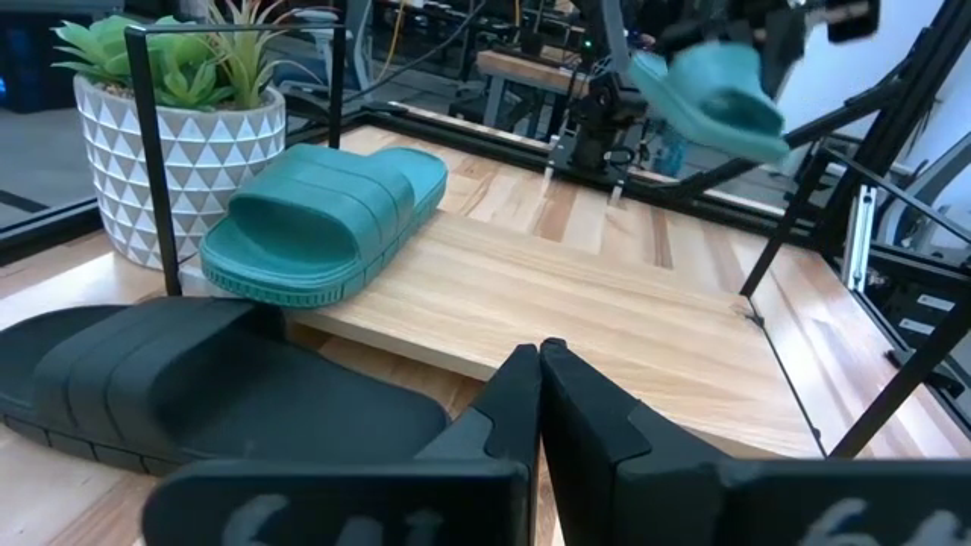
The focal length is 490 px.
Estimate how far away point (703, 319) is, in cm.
39.1
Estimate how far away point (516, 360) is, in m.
0.095
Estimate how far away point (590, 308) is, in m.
0.369
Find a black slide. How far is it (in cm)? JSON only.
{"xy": [153, 385], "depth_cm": 20.9}
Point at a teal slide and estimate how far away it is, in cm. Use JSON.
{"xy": [328, 211], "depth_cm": 29.7}
